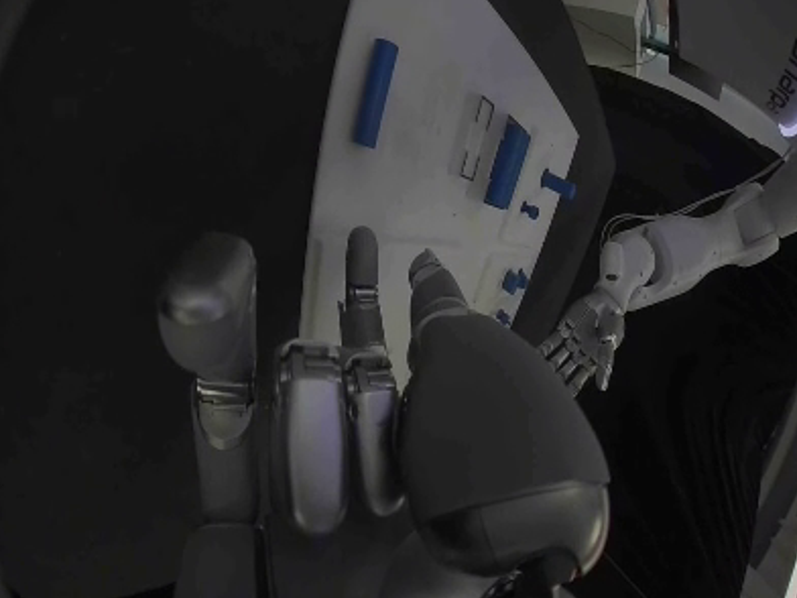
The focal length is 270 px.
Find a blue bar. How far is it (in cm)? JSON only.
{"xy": [385, 55], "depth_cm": 12.4}
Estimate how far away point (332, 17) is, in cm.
11.1
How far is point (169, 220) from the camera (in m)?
0.108
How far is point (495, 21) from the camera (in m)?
0.167
